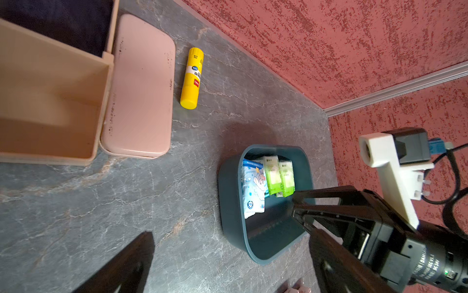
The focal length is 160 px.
what's the forward distance to the pale blue pocket tissue pack from the fingertips along the gripper's pointing direction
No need to be exact. Answer: 141 mm
Tell me which way, left or right, the TCP should go for the yellow tube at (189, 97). Answer: Left
I'd like to know the vertical offset, gripper frame, from my fingers' line to the yellow tube. No need to be exact. Answer: 37 mm up
Going 80 mm along the direction the fingers point: short of the yellow tube still? Answer: Yes
Sideways move to line up with the pale blue pocket tissue pack, please. No need to be exact. Answer: 34 mm right
